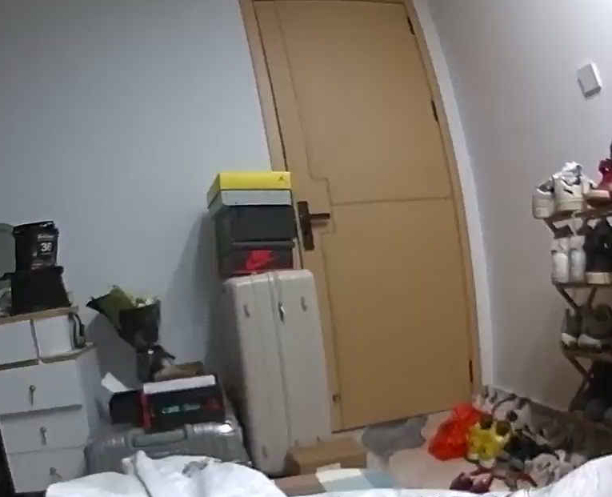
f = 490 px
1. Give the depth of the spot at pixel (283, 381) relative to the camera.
Maybe 1.52 m.
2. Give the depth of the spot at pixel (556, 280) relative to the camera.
Maybe 1.39 m.
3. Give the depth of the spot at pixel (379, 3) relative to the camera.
Maybe 2.37 m.
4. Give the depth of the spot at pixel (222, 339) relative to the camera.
Maybe 1.88 m.
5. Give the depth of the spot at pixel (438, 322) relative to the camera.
Maybe 2.23 m.
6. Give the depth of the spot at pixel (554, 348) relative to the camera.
Maybe 1.77 m.
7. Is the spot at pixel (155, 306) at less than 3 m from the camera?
Yes
